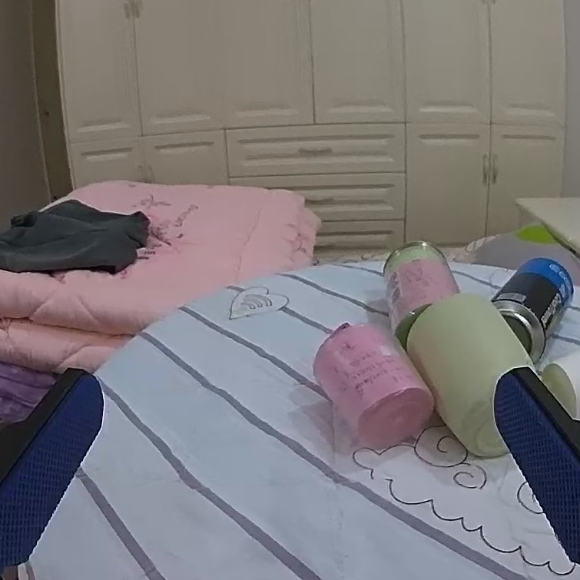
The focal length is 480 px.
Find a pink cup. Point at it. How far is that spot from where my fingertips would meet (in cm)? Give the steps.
Where the fingertips would meet: at (294, 358), depth ~ 13.1 cm
Pink cup: at (372, 382), depth ~ 28.2 cm
Forward = object depth - fingertip depth = 28.2 - 13.1 = 15.1 cm
Right of the fingertips ~ 4.8 cm
Down from the fingertips ~ 5.7 cm
Straight-line distance = sqrt(forward**2 + right**2 + down**2) = sqrt(15.1**2 + 4.8**2 + 5.7**2) = 16.8 cm
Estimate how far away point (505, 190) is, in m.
2.046
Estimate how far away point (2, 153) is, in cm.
298.0
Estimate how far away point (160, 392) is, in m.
0.351
